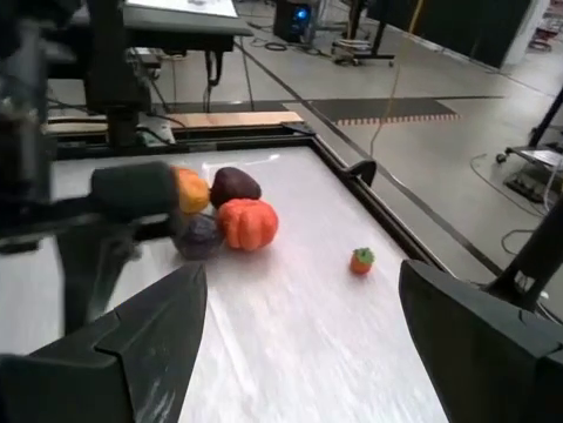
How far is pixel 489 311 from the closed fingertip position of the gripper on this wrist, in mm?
49

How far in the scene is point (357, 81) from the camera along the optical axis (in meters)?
4.204

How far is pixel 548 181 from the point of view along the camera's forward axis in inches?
104.92

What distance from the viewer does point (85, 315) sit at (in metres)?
0.175

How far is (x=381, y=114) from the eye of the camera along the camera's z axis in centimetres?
349.3

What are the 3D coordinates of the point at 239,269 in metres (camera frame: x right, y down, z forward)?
(-0.055, 0.076, 0.497)

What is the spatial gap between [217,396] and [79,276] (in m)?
0.232

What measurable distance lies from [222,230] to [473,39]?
5801 millimetres

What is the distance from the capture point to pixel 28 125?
0.158 metres

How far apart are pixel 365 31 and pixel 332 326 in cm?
563.1

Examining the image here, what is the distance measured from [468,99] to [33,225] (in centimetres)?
472.2

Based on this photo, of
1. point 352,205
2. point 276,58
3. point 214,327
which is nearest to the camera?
point 214,327

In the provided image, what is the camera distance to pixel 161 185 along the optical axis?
0.179 meters

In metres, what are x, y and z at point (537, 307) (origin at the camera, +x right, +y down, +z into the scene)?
(1.166, 0.436, 1.771)

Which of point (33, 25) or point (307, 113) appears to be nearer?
point (33, 25)

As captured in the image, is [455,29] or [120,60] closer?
[120,60]

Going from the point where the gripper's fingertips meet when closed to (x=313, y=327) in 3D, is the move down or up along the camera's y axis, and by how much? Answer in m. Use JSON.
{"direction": "down", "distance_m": 0.114}

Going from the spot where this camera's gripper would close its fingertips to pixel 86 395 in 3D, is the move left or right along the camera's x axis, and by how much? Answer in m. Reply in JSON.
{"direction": "left", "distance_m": 0.032}

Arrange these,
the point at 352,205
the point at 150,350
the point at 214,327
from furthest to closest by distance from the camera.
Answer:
the point at 352,205 → the point at 214,327 → the point at 150,350

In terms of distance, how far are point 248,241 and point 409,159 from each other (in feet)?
8.414

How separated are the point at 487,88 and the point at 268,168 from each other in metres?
4.789

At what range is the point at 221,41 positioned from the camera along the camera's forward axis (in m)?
1.066

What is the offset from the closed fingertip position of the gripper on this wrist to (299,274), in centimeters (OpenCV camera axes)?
(1.8, 6.4, 39.9)

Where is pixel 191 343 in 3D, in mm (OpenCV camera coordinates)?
(-22, 32, 91)

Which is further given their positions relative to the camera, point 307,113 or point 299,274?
point 307,113

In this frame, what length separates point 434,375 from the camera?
90mm

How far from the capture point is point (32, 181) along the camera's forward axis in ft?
0.551
